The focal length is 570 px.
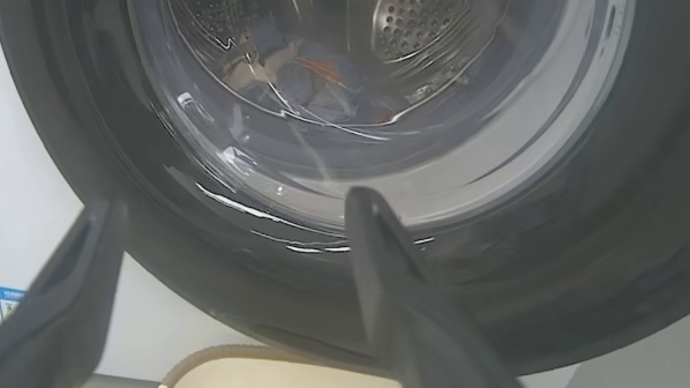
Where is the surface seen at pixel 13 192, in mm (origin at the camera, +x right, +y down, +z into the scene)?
(-290, 1, 455)

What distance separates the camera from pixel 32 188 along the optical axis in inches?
17.86

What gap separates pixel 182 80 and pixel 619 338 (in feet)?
1.10

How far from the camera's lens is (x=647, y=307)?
35.5cm

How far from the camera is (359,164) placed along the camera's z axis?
0.47 meters

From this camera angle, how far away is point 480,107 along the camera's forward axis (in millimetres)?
466

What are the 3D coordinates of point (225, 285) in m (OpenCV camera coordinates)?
(-0.094, 0.073, 0.440)

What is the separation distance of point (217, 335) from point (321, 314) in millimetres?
170

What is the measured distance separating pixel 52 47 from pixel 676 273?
0.41 meters

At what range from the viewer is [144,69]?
0.40m

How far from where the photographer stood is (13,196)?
458mm

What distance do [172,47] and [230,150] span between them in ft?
0.31

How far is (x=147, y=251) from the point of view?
425mm

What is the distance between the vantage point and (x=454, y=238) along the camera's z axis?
0.43 meters

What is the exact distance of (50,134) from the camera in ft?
1.30

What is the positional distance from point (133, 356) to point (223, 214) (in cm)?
24.5

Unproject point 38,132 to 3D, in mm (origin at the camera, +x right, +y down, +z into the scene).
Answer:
(-233, -45, 396)
